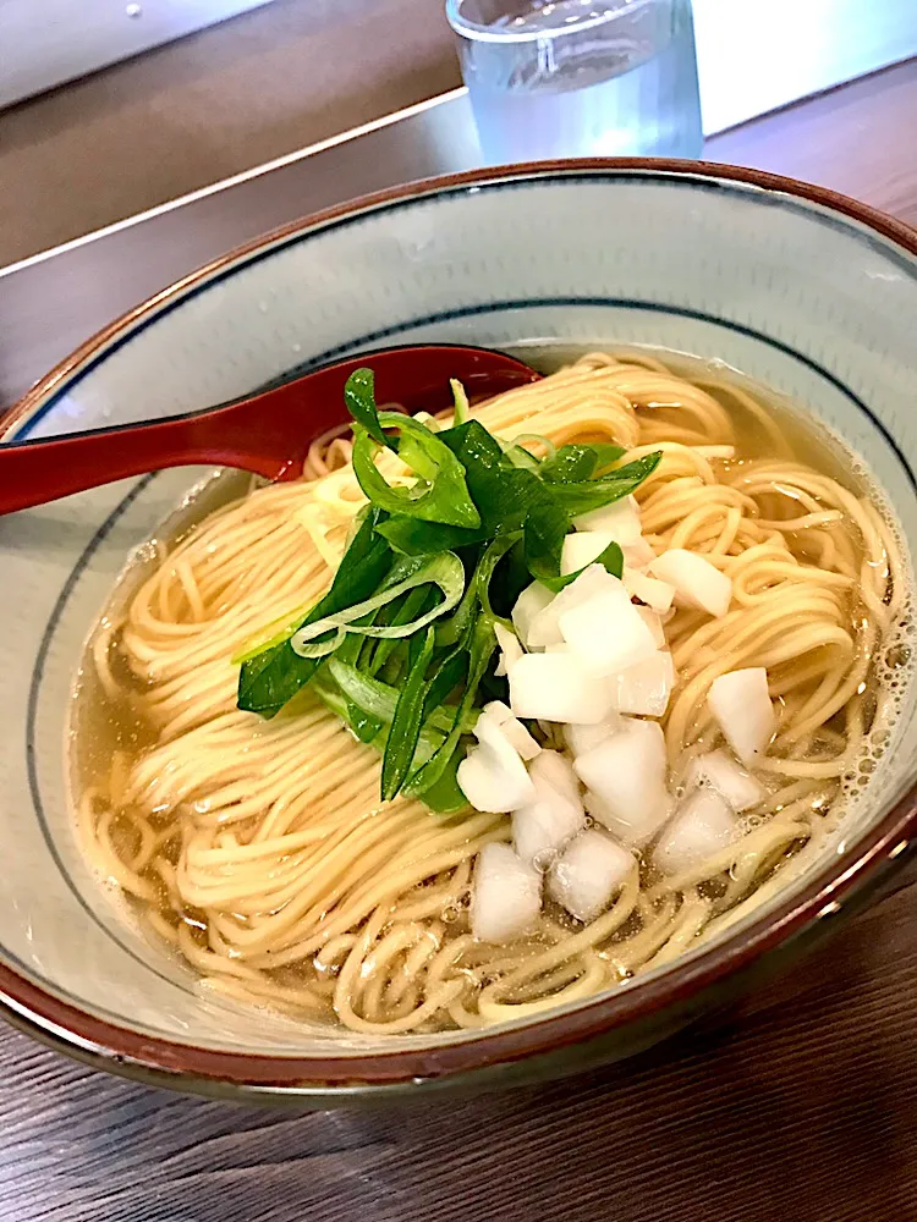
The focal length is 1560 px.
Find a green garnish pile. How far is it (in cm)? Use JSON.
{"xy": [433, 585], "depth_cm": 27.9}
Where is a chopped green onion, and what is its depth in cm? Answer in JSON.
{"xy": [350, 617], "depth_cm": 28.0}
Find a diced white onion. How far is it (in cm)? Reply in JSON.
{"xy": [629, 780], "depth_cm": 26.4}
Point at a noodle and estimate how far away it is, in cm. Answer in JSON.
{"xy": [402, 873], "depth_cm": 28.1}
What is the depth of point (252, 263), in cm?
32.8
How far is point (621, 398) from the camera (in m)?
0.334
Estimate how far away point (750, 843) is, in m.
0.264
